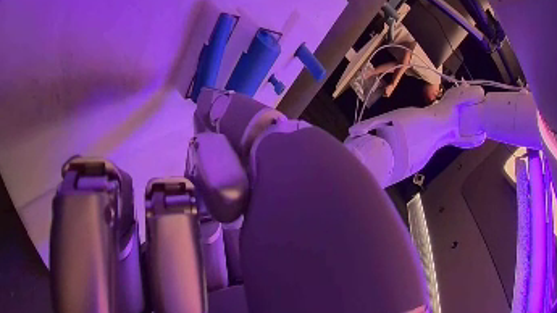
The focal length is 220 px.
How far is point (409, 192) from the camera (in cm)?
273.6
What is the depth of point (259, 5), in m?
0.15
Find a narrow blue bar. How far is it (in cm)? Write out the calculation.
Pixel: (257, 60)
Edges: (241, 56), (268, 71)
Size in pixels = sqrt((268 - 241)^2 + (71 - 56)^2) = 31 px
Real size: about 2.2 cm
Depth = focal length * real size / size in pixels = 220 * 2.2 / 31 = 15.6 cm
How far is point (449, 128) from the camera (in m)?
0.38
